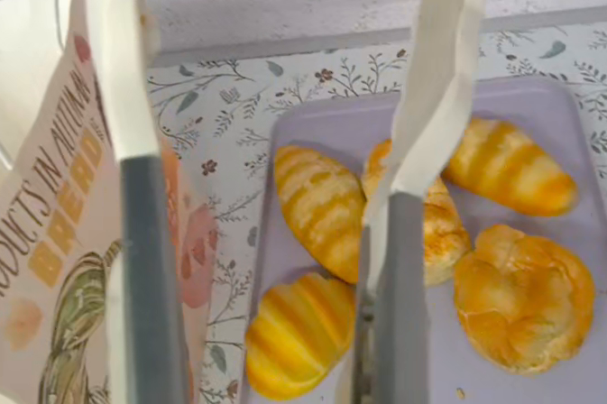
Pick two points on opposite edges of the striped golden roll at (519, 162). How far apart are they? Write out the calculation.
Actual size ≈ 5.3 cm
Endpoints: (501, 204), (531, 138)
Size in pixels = √((531 - 501)² + (204 - 138)²) = 72 px
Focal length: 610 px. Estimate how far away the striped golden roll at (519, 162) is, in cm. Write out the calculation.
Depth = focal length · actual size / size in pixels = 610 · 5.3 / 72 = 44.9 cm
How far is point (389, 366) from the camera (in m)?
0.087
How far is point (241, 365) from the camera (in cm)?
45.8
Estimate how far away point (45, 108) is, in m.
0.283
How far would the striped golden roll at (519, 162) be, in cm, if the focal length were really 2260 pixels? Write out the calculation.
Depth = focal length · actual size / size in pixels = 2260 · 5.3 / 72 = 166.4 cm
